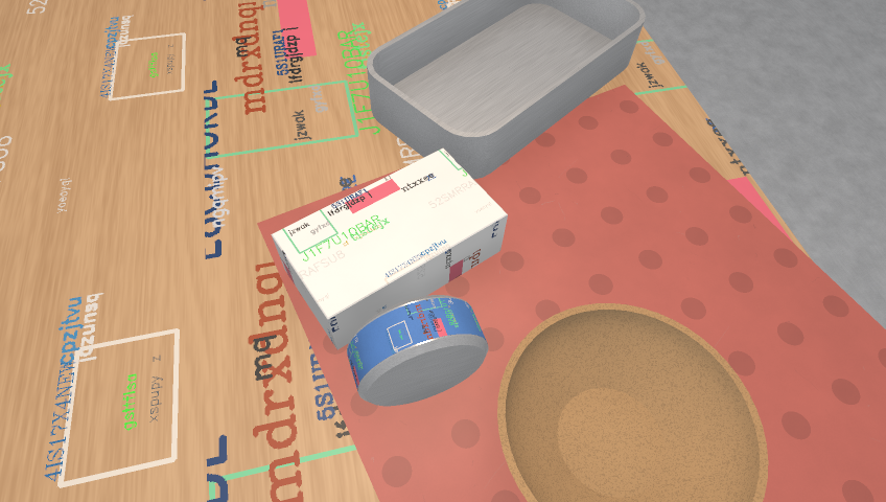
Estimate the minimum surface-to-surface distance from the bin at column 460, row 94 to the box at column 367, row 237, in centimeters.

1.5cm

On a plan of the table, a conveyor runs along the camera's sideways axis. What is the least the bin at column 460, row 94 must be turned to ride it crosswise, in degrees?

43 deg

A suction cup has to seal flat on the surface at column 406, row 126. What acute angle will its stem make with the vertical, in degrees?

90 deg

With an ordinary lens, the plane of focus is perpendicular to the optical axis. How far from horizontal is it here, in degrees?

34 deg

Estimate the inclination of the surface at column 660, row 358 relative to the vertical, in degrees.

45 deg

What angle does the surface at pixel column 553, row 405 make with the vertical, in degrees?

55 deg

